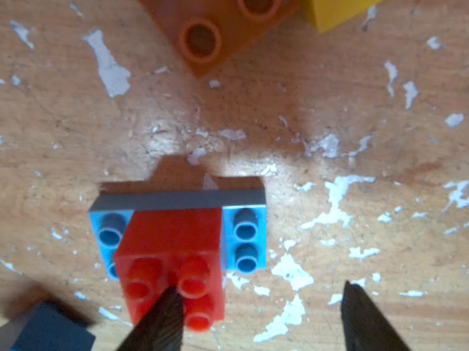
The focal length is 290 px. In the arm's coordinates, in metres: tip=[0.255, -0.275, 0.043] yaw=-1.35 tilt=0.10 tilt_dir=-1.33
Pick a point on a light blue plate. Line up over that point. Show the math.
Light blue plate: at (245, 242)
Going straight down, the gripper lands at: (252, 254)
Offset right in the picture ≈ -0.002 m
Offset up in the picture ≈ 0.008 m
Picture right, in the arm's axes = (cos(yaw), sin(yaw)) = (cos(-1.35), sin(-1.35)) = (0.219, -0.976)
Picture up, in the arm's axes = (-sin(yaw), cos(yaw)) = (0.976, 0.219)
Move = offset right × picture right + offset up × picture up = -0.002 × (0.219, -0.976) + 0.008 × (0.976, 0.219) = (0.007, 0.004) m
Target = tip + move = (0.255, -0.275) + (0.007, 0.004) = (0.262, -0.271) m
Length of the move = √(0.007² + 0.004²) = 0.008 m
Already lined up (within 0.02 m)? 0.008 < 0.02, so yes
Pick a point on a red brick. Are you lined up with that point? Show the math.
Red brick: at (173, 263)
Going straight down, the gripper lands at: (252, 254)
Offset right in the picture ≈ -0.026 m
Offset up in the picture ≈ 0.014 m, ignoring height (the point only appears below the landing spot because of the viewpoint)
Picture right, in the arm's axes = (cos(yaw), sin(yaw)) = (cos(-1.35), sin(-1.35)) = (0.219, -0.976)
Picture up, in the arm's axes = (-sin(yaw), cos(yaw)) = (0.976, 0.219)
Move = offset right × picture right + offset up × picture up = -0.026 × (0.219, -0.976) + 0.014 × (0.976, 0.219) = (0.008, 0.028) m
Target = tip + move = (0.255, -0.275) + (0.008, 0.028) = (0.263, -0.247) m
Length of the move = √(0.008² + 0.028²) = 0.029 m
Lined up (within 0.02 m)? 0.029 ≥ 0.02, so no
